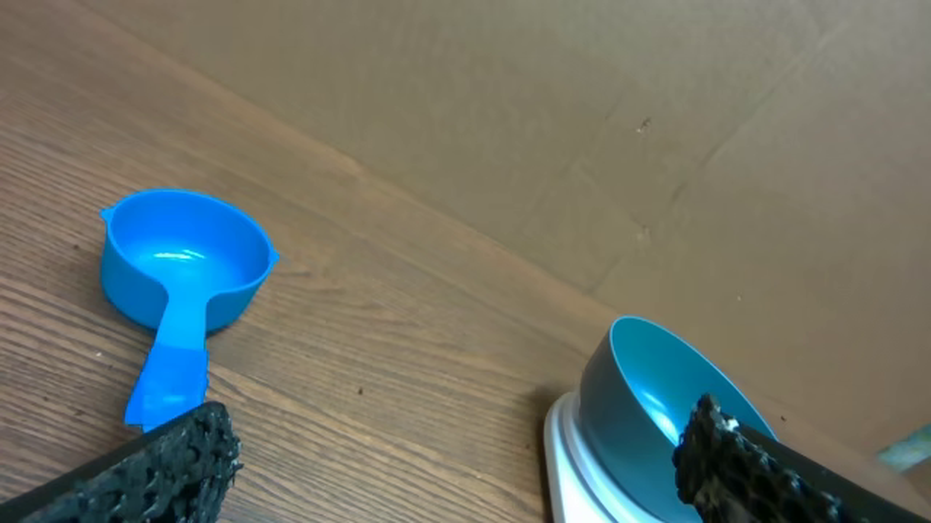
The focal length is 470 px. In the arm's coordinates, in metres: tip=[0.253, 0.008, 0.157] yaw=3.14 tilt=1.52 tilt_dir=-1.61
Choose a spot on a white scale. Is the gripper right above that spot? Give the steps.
White scale: pixel (589, 500)
Where the gripper would land: below the picture
Error right in the picture ≈ 0.193 m
Error up in the picture ≈ 0.132 m
Picture right, in the arm's axes = (cos(yaw), sin(yaw)) = (cos(3.14), sin(3.14)) = (-1.000, 0.002)
Picture up, in the arm's axes = (-sin(yaw), cos(yaw)) = (-0.002, -1.000)
Move = error right · picture right + error up · picture up = 0.193 · (-1.000, 0.002) + 0.132 · (-0.002, -1.000) = (-0.193, -0.132) m
New position = tip + move = (0.253, 0.008) + (-0.193, -0.132) = (0.060, -0.124) m
Length of the move = √((-0.193)² + (-0.132)²) = 0.234 m
Lined up (within 0.02 m)? 0.234 ≥ 0.02, so no
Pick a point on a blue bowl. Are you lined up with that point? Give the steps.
Blue bowl: pixel (648, 376)
Where the gripper would land: below the picture
Error right in the picture ≈ 0.257 m
Error up in the picture ≈ 0.250 m
Picture right, in the arm's axes = (cos(yaw), sin(yaw)) = (cos(3.14), sin(3.14)) = (-1.000, 0.002)
Picture up, in the arm's axes = (-sin(yaw), cos(yaw)) = (-0.002, -1.000)
Move = error right · picture right + error up · picture up = 0.257 · (-1.000, 0.002) + 0.250 · (-0.002, -1.000) = (-0.258, -0.249) m
New position = tip + move = (0.253, 0.008) + (-0.258, -0.249) = (-0.005, -0.241) m
Length of the move = √((-0.258)² + (-0.249)²) = 0.359 m
Lined up (within 0.02 m)? 0.359 ≥ 0.02, so no
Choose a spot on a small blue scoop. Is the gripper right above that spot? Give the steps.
Small blue scoop: pixel (189, 260)
Where the gripper would land: below the picture
Error right in the picture ≈ -0.112 m
Error up in the picture ≈ 0.202 m
Picture right, in the arm's axes = (cos(yaw), sin(yaw)) = (cos(3.14), sin(3.14)) = (-1.000, 0.002)
Picture up, in the arm's axes = (-sin(yaw), cos(yaw)) = (-0.002, -1.000)
Move = error right · picture right + error up · picture up = -0.112 · (-1.000, 0.002) + 0.202 · (-0.002, -1.000) = (0.112, -0.202) m
New position = tip + move = (0.253, 0.008) + (0.112, -0.202) = (0.365, -0.194) m
Length of the move = √(0.112² + (-0.202)²) = 0.231 m
Lined up (within 0.02 m)? 0.231 ≥ 0.02, so no
